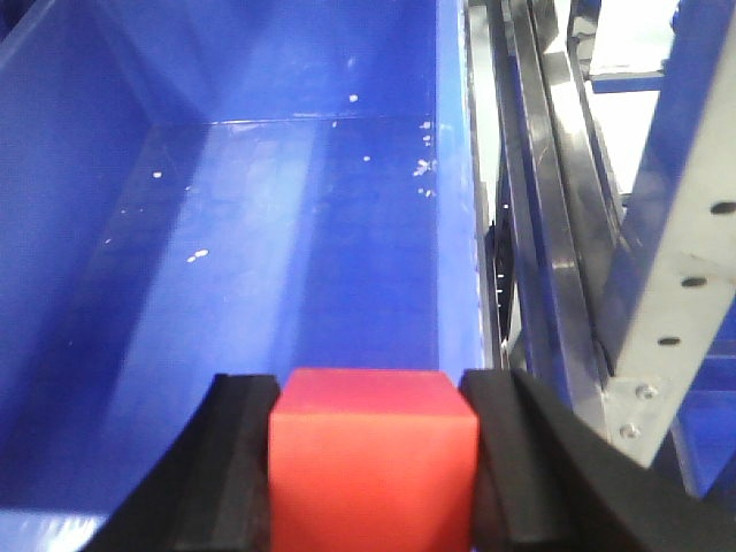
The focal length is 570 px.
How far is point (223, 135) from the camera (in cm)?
61.1
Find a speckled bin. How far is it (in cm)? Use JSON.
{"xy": [454, 229], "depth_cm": 28.2}
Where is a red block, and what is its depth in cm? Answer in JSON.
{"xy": [374, 459], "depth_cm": 8.9}
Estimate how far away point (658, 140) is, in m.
0.282
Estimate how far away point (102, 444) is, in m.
0.408
